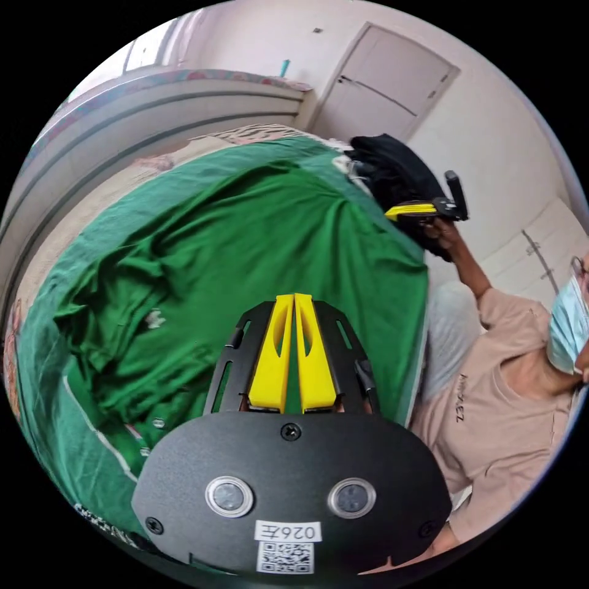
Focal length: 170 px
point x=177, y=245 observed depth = 27.3 cm
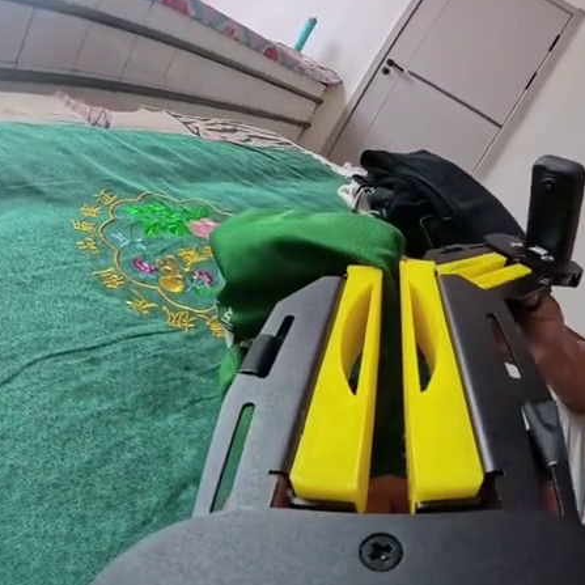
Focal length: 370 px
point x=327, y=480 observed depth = 6.6 cm
